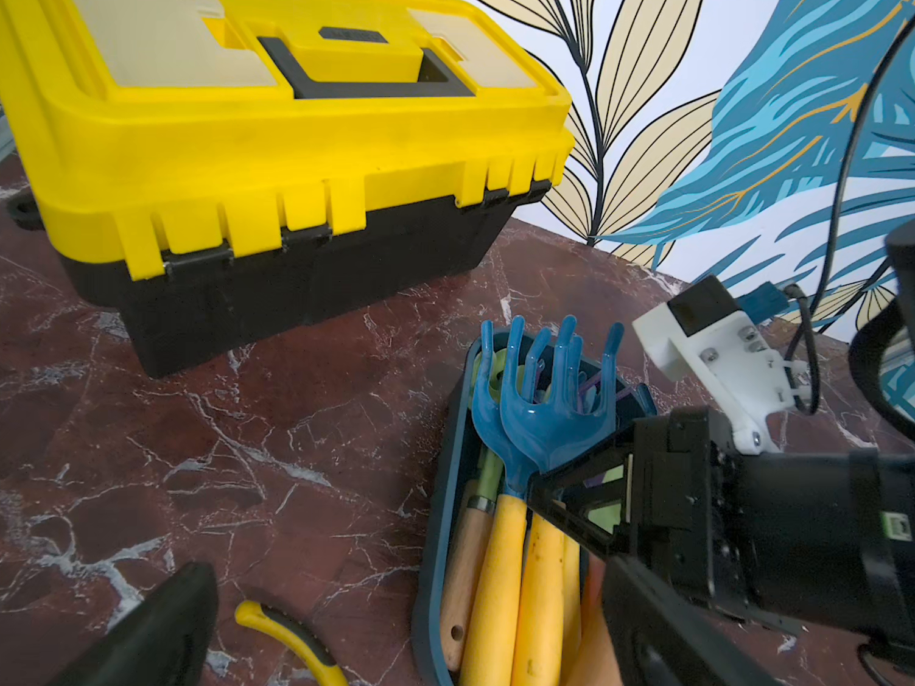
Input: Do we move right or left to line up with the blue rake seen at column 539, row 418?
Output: right
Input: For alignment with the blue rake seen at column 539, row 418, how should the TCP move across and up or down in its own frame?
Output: right 84 mm / down 71 mm
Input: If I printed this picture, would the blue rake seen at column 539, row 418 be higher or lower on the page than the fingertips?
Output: higher
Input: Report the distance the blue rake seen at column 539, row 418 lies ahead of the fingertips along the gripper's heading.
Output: 155 mm
